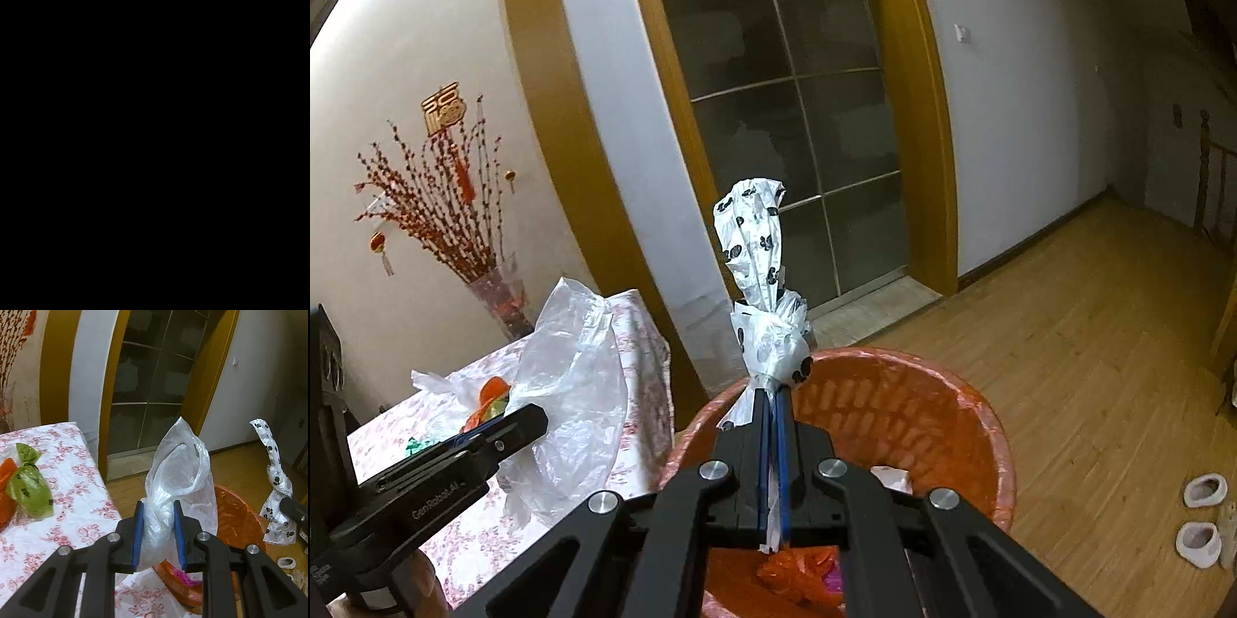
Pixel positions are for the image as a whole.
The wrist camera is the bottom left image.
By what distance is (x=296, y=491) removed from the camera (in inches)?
81.07

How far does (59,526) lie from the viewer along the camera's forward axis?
0.670ft

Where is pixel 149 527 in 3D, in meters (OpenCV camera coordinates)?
(-0.003, 0.043, 0.106)

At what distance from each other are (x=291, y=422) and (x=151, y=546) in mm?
4891

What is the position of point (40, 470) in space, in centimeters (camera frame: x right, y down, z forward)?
(-23.2, 1.3, 27.8)

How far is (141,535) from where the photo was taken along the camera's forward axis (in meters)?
0.087

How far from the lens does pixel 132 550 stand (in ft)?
0.229

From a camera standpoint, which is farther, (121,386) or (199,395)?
(199,395)

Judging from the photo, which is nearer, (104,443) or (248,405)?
(104,443)

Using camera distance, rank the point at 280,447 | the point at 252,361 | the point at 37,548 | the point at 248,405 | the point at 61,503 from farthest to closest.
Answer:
the point at 280,447
the point at 248,405
the point at 252,361
the point at 61,503
the point at 37,548

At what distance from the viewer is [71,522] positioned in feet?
0.707

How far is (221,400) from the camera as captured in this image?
4.987 ft

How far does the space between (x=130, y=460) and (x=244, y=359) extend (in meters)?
1.665

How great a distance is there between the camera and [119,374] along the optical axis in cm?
108.8

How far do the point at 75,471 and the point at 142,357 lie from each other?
1.160m

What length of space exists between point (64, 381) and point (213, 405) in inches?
53.17

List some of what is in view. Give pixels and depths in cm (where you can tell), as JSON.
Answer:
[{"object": "green bag", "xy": [32, 487], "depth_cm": 20.6}, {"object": "table", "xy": [74, 478], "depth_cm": 28.8}, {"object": "bin", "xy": [237, 513], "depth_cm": 35.8}, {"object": "clear plastic bag", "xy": [181, 462]}]

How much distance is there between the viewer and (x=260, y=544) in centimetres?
27.2
